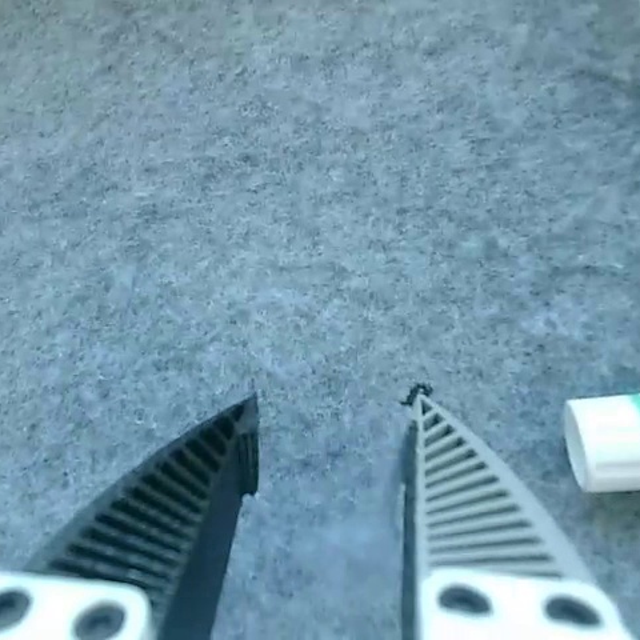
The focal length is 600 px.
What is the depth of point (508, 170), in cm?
16.6
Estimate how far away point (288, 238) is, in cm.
17.9
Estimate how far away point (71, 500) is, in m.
0.17
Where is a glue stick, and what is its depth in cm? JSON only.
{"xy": [636, 442], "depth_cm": 11.9}
